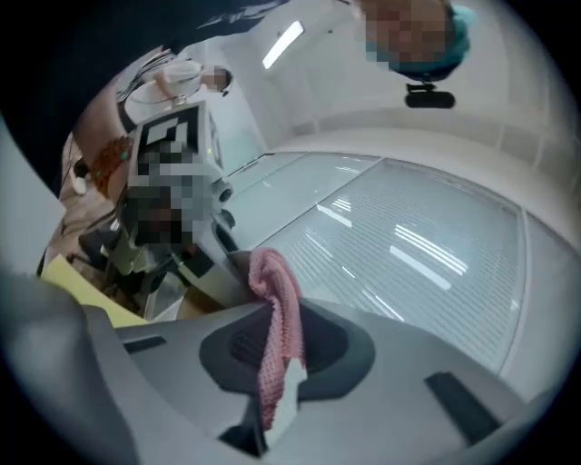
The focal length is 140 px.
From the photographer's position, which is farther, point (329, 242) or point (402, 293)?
point (329, 242)

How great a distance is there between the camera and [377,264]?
0.443 metres

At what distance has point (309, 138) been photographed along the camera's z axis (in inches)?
101.08

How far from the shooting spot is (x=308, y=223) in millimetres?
739

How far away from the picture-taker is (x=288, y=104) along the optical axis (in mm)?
2664

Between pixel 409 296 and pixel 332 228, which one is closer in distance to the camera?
pixel 409 296

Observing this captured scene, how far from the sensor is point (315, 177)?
1.111 m

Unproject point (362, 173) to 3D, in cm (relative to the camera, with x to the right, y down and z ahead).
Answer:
(53.1, -42.1, 90.3)

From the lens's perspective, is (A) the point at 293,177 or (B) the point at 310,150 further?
(B) the point at 310,150

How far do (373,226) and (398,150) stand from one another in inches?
38.41

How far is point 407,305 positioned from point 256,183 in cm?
173.5

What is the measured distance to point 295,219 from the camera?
804 mm

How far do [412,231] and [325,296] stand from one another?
17.60 inches

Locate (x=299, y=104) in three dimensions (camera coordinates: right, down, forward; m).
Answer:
(0.192, -2.819, 2.454)

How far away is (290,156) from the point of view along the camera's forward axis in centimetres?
202.2

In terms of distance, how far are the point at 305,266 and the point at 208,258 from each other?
1.654 ft

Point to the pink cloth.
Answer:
[277, 318]

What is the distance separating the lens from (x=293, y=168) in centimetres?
150.3
